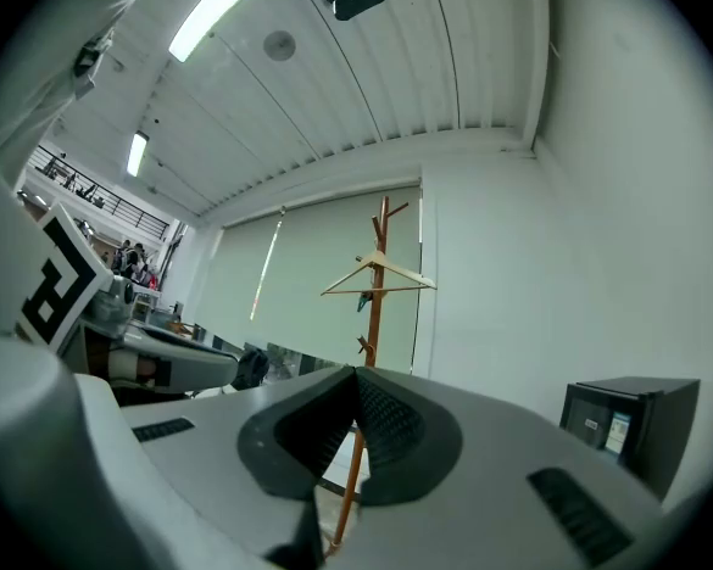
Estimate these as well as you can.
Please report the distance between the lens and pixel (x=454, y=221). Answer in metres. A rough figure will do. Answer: Approximately 1.10 m
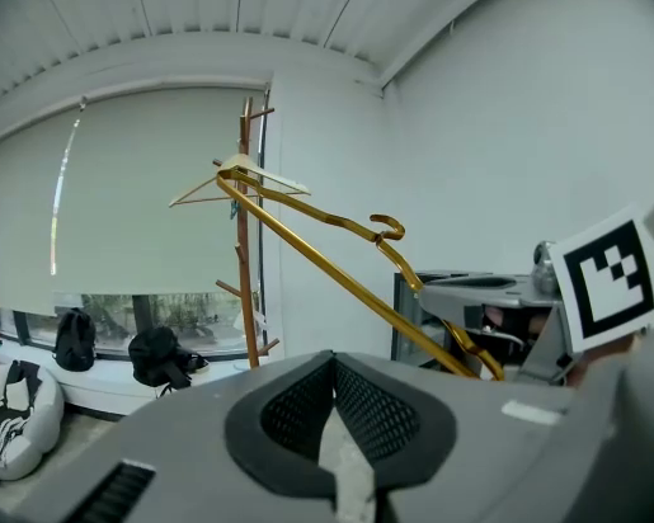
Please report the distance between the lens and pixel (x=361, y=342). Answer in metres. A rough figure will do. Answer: Approximately 1.33 m
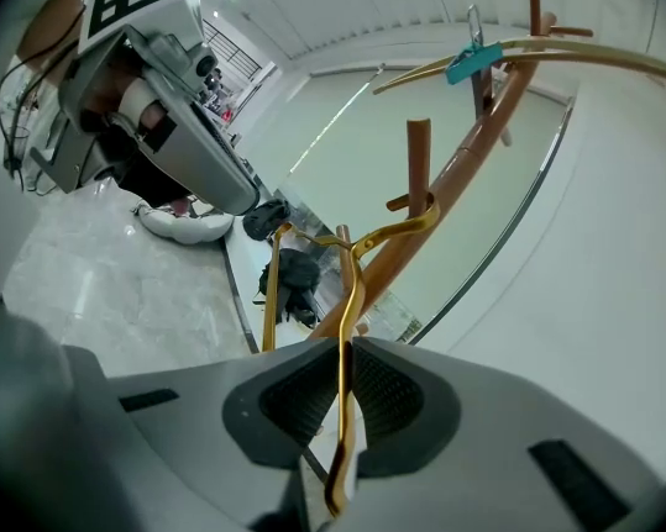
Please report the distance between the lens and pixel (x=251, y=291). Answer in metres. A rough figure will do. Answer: Approximately 1.31 m
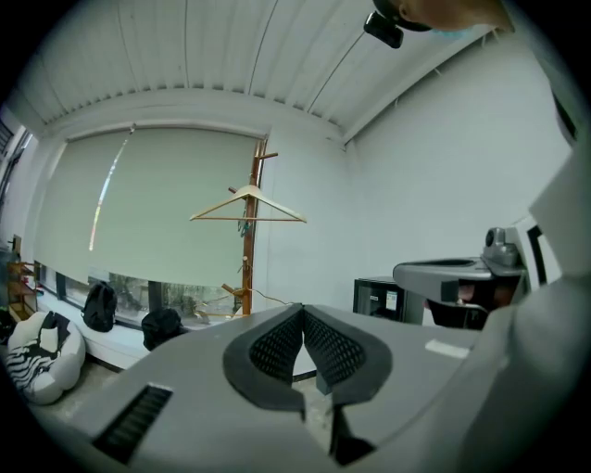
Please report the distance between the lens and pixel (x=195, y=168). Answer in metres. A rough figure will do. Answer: Approximately 1.11 m
